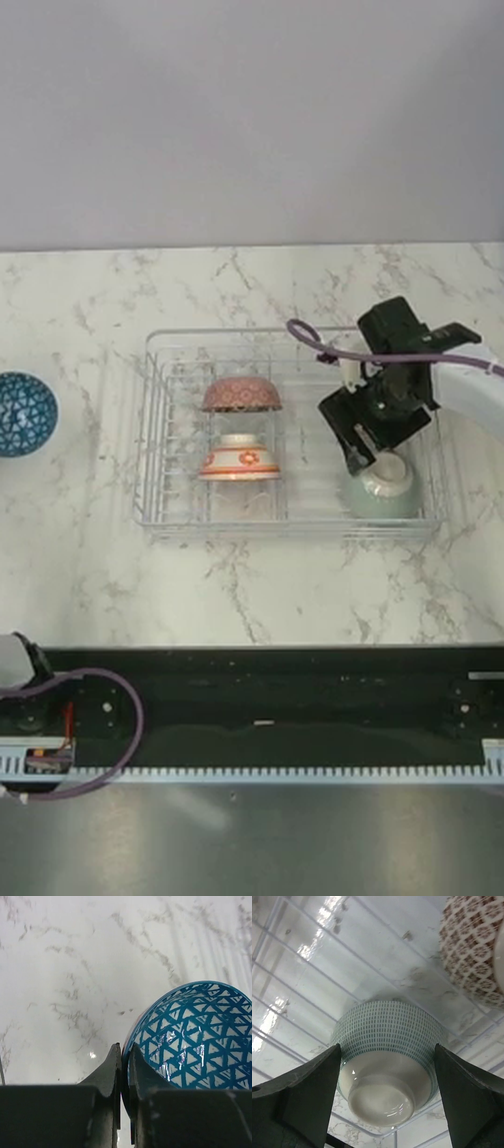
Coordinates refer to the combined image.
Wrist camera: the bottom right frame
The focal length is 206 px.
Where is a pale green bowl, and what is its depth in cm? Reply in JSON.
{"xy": [388, 1053], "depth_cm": 14.2}
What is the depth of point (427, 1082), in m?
0.149
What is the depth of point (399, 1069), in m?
0.140
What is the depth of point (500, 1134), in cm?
6.5
